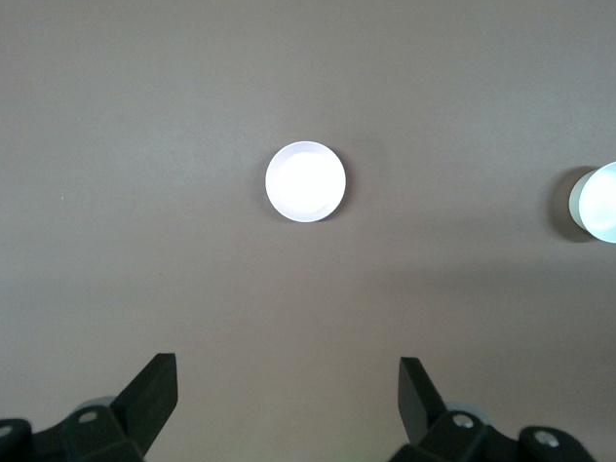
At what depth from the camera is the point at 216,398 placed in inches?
26.09

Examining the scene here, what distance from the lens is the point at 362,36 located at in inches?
22.58

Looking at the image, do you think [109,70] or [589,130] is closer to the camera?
[589,130]

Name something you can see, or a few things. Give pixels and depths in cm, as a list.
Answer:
- white bowl (598,201): 54.4 cm
- pink bowl (304,182): 59.9 cm

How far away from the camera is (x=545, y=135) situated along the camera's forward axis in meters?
0.571

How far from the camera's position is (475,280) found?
0.604m

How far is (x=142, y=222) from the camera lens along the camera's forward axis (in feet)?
2.078

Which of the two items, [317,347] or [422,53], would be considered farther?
[317,347]

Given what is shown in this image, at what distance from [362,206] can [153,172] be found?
0.345 m

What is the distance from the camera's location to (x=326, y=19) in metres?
0.574

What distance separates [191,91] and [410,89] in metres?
0.343

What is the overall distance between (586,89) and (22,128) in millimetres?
892

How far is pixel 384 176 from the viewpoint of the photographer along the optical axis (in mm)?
597

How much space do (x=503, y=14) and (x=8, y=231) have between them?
0.874m

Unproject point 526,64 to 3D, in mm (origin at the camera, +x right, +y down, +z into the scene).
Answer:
(328, -249, 561)

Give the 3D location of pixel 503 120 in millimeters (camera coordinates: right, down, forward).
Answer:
(299, -169, 573)

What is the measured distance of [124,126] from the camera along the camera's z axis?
61.6cm

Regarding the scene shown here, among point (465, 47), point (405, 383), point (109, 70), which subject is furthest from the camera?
point (109, 70)
